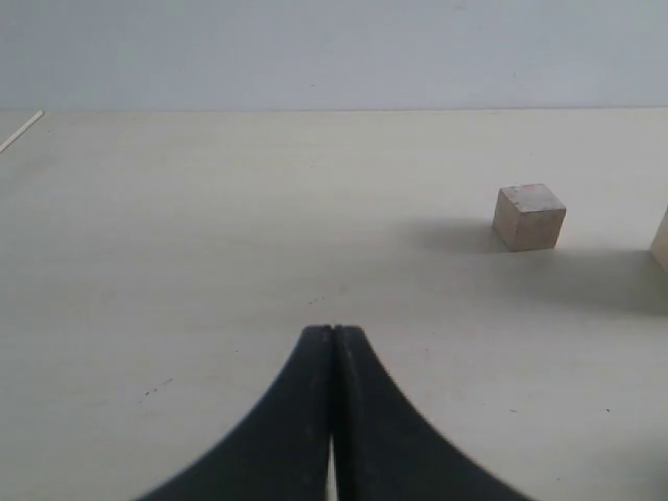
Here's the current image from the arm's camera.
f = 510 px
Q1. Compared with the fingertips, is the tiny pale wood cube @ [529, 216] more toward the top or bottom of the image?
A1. Top

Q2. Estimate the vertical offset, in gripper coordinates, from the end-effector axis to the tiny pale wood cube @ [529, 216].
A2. Down by 0.063 m

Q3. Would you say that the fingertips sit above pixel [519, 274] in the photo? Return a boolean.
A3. False

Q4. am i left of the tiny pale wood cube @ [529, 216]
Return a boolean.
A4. True

